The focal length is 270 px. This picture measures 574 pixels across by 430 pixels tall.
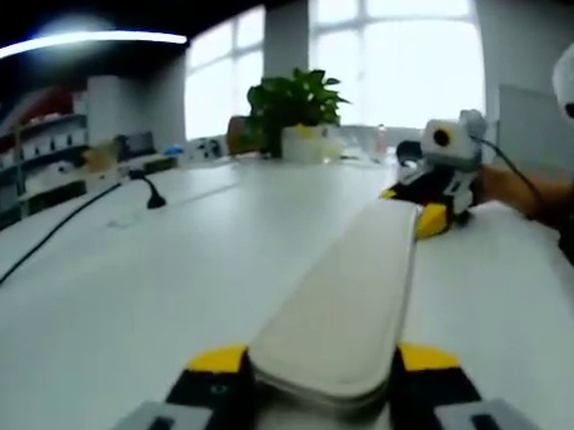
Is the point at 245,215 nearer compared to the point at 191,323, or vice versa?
the point at 191,323

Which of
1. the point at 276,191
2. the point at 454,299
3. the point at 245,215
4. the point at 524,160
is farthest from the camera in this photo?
the point at 524,160

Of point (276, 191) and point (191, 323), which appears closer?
point (191, 323)

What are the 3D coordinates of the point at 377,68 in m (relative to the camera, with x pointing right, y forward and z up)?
(0.882, 2.330, 1.569)

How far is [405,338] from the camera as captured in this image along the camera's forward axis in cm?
12.0

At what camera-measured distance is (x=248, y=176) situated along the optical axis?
0.675m

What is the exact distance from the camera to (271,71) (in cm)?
298.2

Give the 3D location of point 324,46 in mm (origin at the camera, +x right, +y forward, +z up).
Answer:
(357, 2560, 1951)

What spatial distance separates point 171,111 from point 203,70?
1031 millimetres

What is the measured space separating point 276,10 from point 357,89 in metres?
1.668

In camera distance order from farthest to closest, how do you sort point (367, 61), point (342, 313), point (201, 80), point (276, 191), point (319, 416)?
point (201, 80) → point (367, 61) → point (276, 191) → point (342, 313) → point (319, 416)

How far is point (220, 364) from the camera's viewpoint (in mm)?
88

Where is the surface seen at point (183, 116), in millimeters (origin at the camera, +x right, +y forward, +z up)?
(-1859, 4131, 1718)

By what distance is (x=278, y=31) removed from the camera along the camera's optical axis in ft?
9.161

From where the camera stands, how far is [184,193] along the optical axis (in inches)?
20.88

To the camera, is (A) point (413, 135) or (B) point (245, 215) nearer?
(B) point (245, 215)

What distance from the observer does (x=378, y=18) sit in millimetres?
2136

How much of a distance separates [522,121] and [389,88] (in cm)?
136.8

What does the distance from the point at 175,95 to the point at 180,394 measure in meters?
5.066

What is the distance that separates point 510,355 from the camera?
3.39 inches

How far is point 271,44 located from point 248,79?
61.1cm

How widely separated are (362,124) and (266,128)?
1.912 m

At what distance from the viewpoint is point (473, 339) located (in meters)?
0.107
